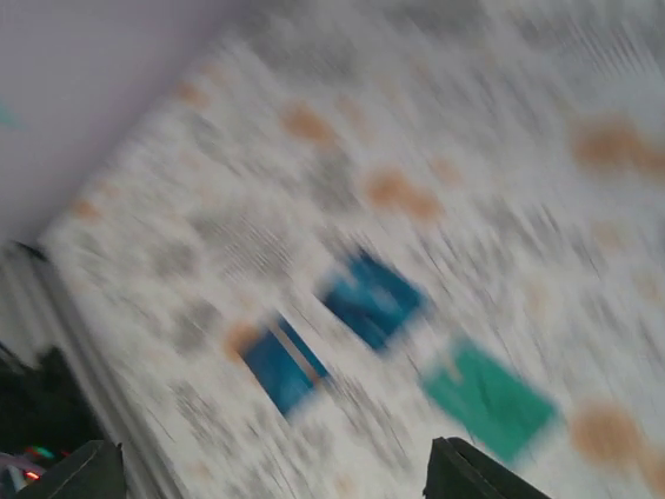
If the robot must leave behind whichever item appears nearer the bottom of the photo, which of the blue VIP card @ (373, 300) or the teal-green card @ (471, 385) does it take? The blue VIP card
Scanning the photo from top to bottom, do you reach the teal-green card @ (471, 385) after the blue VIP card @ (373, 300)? Yes
